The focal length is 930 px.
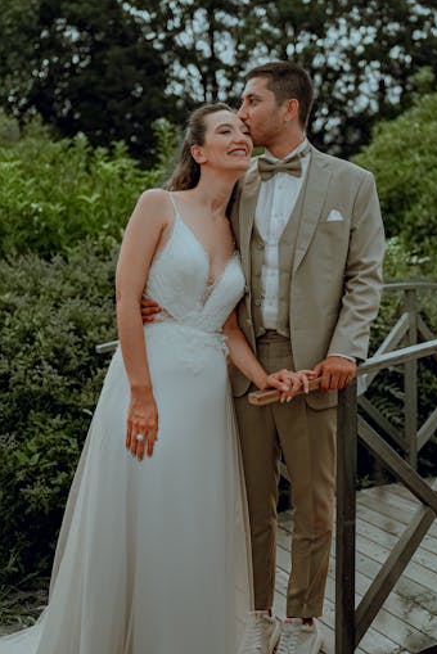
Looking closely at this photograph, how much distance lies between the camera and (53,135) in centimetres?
1641

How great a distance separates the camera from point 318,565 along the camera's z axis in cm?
320

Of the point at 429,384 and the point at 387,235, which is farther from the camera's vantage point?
the point at 387,235

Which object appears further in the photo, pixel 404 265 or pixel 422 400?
pixel 404 265

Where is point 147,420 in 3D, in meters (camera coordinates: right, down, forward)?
(-0.23, 0.30, 2.98)

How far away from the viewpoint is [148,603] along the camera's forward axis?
298cm

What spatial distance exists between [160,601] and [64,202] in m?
4.43

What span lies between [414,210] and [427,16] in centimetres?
1246

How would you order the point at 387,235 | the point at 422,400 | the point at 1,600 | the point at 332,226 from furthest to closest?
the point at 387,235 → the point at 422,400 → the point at 1,600 → the point at 332,226

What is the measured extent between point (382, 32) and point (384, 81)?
102 cm

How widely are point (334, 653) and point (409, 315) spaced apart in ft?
7.66

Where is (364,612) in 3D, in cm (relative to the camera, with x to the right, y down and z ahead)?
(49, 96, 317)

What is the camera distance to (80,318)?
194 inches

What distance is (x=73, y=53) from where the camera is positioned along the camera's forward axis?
19.1 m

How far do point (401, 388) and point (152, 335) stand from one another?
2.97 meters

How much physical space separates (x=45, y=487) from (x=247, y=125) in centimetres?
201

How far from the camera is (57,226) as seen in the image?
6.57m

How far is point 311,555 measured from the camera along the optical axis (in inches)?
125

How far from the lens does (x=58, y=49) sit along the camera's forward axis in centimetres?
1889

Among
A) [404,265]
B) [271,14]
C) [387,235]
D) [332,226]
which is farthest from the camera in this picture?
[271,14]

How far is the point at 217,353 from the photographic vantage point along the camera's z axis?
10.1 feet

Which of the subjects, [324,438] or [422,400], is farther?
[422,400]

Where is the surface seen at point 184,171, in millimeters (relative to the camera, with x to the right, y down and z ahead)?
(-119, -541, 3203)
